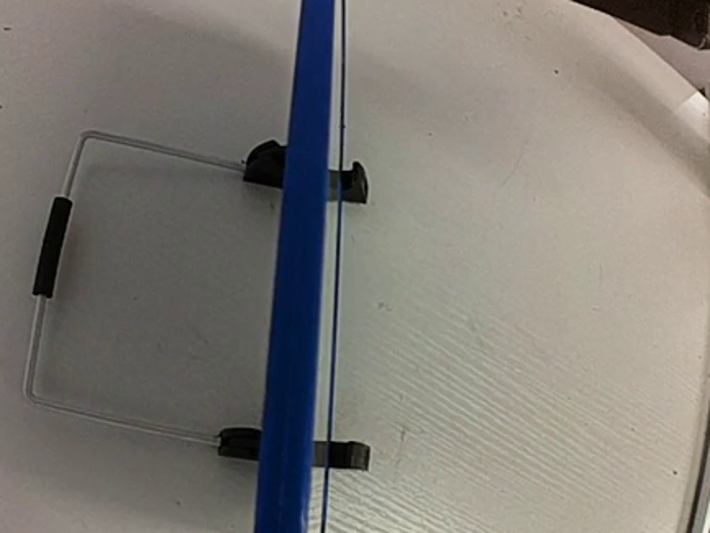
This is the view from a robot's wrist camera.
Q: The surface at 530,174 nearer to the lens than the surface at 159,118?
A: no
Q: Say the depth of the surface at 33,327. A rough figure will do.
A: 25 cm
Q: How far from the surface at 502,18 is the surface at 159,118? A rough figure will do.
A: 35 cm
Q: Is the surface at 641,473 nearer to the camera than the surface at 384,54, or the other way round?
A: the surface at 641,473
